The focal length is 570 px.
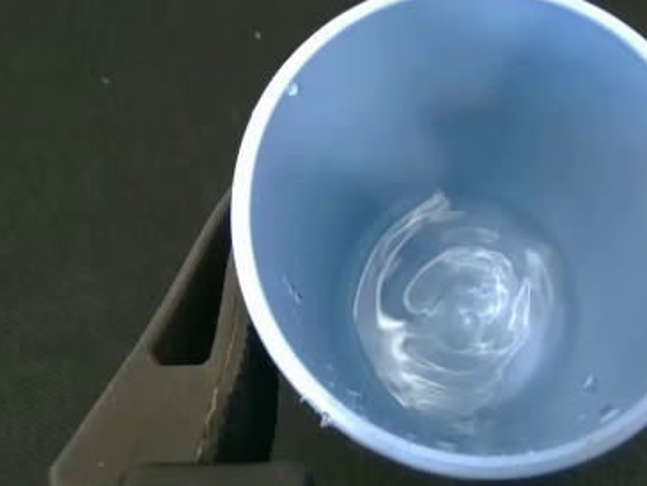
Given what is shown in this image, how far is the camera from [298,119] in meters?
0.090

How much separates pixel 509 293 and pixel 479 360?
1.6 cm

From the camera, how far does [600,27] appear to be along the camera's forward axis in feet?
0.260

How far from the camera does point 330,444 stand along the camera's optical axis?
185mm

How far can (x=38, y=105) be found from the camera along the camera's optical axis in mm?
241

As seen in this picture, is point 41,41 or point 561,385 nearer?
point 561,385

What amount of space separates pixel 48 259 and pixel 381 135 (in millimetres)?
159

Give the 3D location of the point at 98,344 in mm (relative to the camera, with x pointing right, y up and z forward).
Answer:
(-75, -34, 209)

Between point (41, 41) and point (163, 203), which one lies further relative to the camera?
point (41, 41)

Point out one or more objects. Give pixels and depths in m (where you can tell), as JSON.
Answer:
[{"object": "light periwinkle-blue tumbler", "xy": [479, 130], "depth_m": 0.109}, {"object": "little clear water", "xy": [461, 316]}]

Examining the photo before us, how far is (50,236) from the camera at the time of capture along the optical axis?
224 millimetres

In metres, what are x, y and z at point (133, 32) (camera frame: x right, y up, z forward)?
(-0.077, 0.087, 0.244)

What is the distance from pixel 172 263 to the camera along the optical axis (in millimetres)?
213

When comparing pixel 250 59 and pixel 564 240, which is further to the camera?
pixel 250 59

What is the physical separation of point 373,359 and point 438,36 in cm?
7.0

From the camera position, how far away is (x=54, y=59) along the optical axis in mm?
246

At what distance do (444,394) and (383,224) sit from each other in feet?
0.129

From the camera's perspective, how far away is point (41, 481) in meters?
0.199
